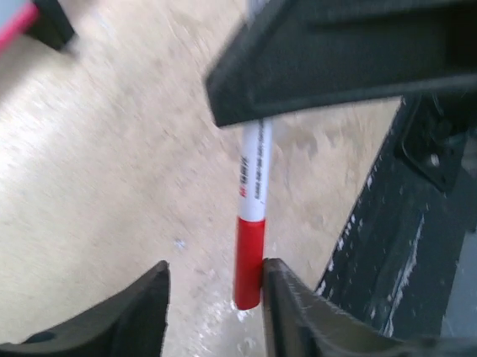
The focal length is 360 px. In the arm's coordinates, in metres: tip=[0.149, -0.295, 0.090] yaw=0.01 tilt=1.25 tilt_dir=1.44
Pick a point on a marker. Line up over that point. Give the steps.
Marker: pixel (256, 155)
Where the gripper would land: (221, 264)
Offset right in the picture: about -0.006 m (measured in the arm's xy plane; from this camera angle, the point appears right of the landing spot)
Offset up in the picture: about 0.026 m
Picture right, in the arm's axes = (cos(yaw), sin(yaw)) = (cos(0.01), sin(0.01)) = (1.000, 0.010)
Picture up, in the arm's axes = (-sin(yaw), cos(yaw)) = (-0.010, 1.000)
Move = offset right * picture right + offset up * picture up = -0.006 * (1.000, 0.010) + 0.026 * (-0.010, 1.000) = (-0.006, 0.026) m
Target = tip + move = (0.149, -0.295) + (-0.006, 0.026) = (0.143, -0.269) m
Length of the move = sqrt((-0.006)^2 + 0.026^2) = 0.027 m
Lined up to begin with (within 0.02 m)? 0.027 >= 0.02, so no
